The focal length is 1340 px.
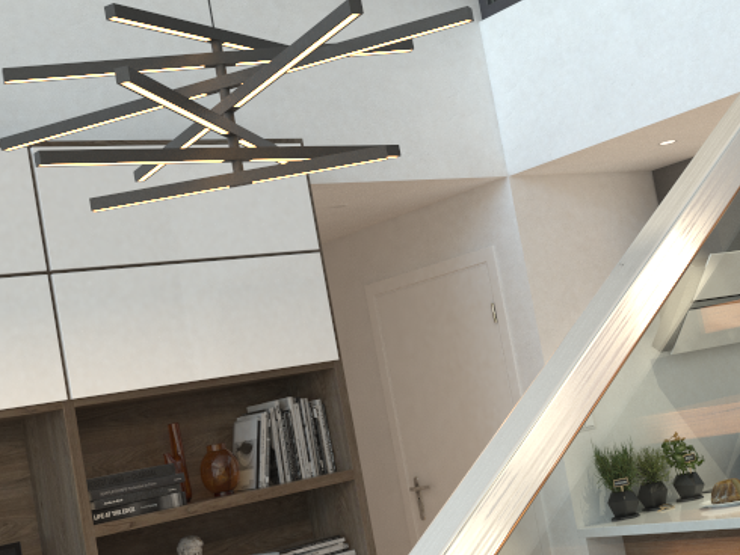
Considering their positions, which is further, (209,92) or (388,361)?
(388,361)

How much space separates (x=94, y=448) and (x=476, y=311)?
84.8 inches

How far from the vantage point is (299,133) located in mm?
5194

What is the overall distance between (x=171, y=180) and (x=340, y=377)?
0.90 meters

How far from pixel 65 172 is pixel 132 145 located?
26 cm

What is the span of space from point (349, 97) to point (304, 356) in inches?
50.0

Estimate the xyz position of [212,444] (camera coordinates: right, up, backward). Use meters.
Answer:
(-0.54, -0.58, -4.70)

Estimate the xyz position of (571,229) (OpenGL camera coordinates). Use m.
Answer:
(0.91, 0.21, -5.99)

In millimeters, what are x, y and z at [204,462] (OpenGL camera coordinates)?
(-539, -608, -4454)

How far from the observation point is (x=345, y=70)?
5.38 meters

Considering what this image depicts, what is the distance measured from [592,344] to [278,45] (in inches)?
92.5

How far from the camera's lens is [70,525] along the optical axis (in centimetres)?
410

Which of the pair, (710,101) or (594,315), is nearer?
(594,315)

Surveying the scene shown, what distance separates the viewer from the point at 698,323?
28.7 inches

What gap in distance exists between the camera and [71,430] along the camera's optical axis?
407cm

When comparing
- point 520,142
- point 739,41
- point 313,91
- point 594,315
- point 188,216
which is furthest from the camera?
point 520,142

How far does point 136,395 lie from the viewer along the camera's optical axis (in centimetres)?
422

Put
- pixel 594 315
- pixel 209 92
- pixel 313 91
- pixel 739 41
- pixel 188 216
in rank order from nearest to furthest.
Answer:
pixel 594 315 < pixel 209 92 < pixel 188 216 < pixel 739 41 < pixel 313 91

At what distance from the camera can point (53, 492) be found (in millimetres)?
4169

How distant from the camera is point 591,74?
5391 millimetres

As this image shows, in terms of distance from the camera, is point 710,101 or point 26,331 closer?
point 26,331

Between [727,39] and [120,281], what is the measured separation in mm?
2348

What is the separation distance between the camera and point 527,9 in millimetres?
5645
